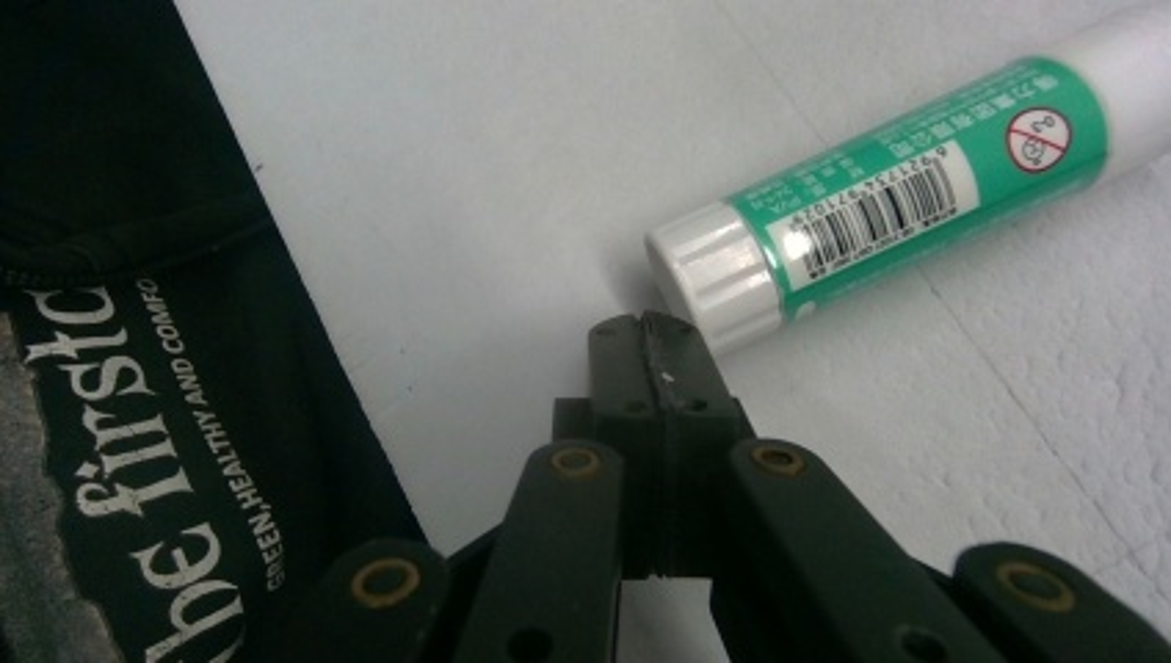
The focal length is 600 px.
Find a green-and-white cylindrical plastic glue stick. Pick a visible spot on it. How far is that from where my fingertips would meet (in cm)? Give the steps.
Where the fingertips would meet: at (631, 365), depth ≈ 11.2 cm
Green-and-white cylindrical plastic glue stick: at (1056, 122), depth ≈ 9.4 cm
Ahead = object depth - fingertip depth = 9.4 - 11.2 = -1.8 cm
Right of the fingertips ≈ 6.5 cm
Down from the fingertips ≈ -3.9 cm
Total distance = √(ahead² + right² + down²) = √((-1.8)² + 6.5² + (-3.9)²) = 7.8 cm
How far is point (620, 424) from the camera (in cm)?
7.5
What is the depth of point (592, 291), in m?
0.125
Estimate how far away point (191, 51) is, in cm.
14.8
